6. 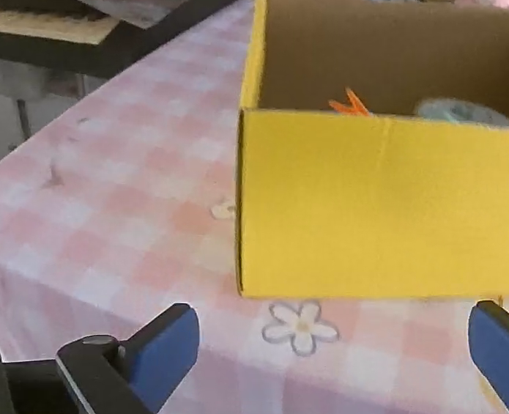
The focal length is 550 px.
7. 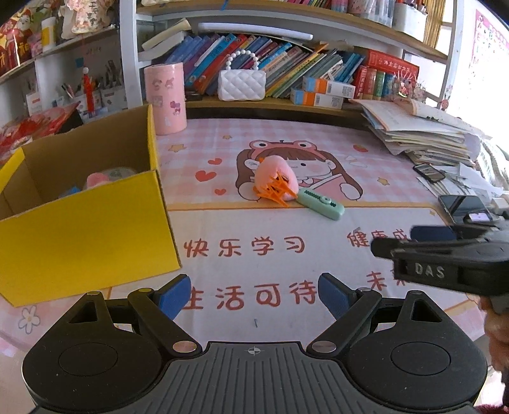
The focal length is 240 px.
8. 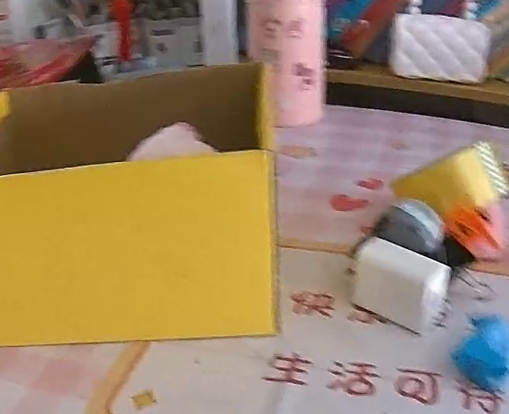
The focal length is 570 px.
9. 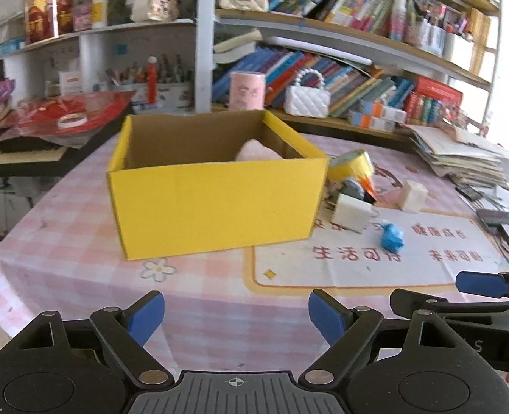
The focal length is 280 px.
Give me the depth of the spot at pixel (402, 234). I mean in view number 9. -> 37.2cm
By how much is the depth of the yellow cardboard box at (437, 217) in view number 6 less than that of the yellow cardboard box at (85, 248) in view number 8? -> 5.2cm
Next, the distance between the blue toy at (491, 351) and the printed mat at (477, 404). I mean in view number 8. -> 3.0cm
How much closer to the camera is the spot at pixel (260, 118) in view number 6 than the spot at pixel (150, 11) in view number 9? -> 31.8cm
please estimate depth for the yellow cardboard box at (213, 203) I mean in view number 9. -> 29.9cm
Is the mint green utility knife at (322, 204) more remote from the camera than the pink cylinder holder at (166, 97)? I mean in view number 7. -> no
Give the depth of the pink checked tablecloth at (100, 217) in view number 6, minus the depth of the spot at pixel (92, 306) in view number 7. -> 27.7cm
